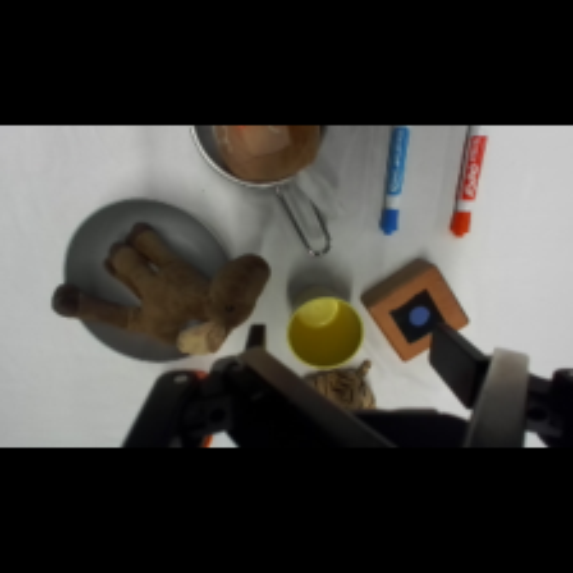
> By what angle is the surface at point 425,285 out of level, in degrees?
Roughly 2°
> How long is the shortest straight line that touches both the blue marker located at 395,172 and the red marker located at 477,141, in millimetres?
Roughly 63 millimetres
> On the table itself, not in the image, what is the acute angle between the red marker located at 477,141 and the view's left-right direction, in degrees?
Roughly 86°
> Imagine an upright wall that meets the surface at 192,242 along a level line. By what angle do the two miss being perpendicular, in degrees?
Roughly 6°
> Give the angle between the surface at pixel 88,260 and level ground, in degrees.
Roughly 30°
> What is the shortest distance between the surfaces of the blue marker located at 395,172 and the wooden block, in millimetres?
Roughly 45 millimetres
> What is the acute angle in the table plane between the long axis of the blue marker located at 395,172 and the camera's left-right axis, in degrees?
Roughly 88°
